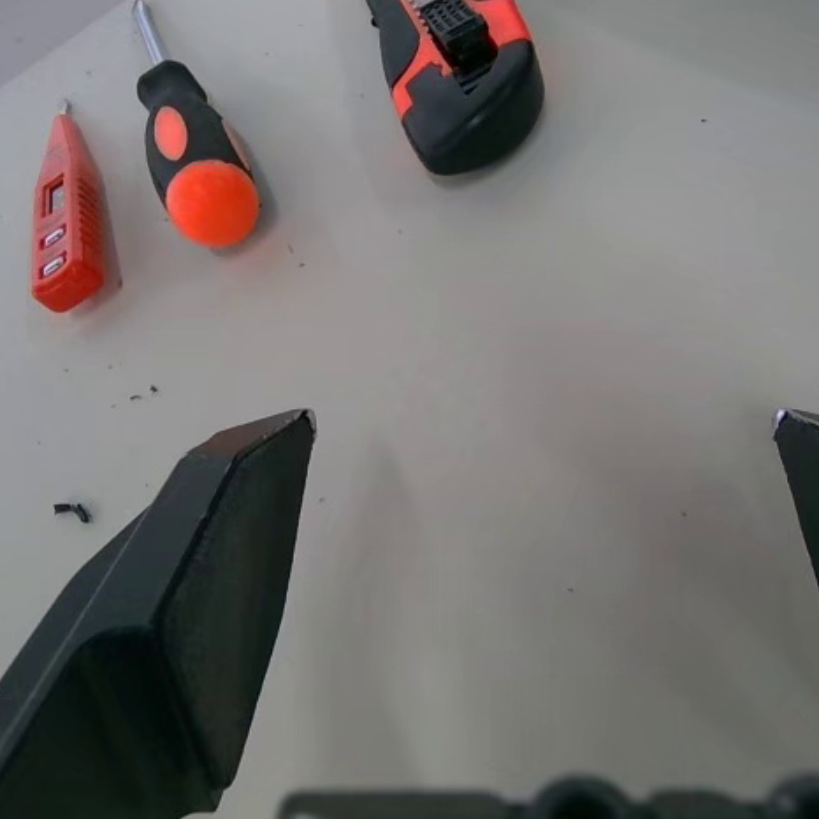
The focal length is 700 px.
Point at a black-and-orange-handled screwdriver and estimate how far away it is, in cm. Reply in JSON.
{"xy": [202, 178], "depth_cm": 16.7}
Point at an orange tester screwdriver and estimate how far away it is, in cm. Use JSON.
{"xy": [65, 273], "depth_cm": 17.8}
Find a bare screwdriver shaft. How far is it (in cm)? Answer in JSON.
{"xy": [141, 11], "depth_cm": 26.3}
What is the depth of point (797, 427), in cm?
9.9
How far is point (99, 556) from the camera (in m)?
0.07
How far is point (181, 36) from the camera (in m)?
0.24
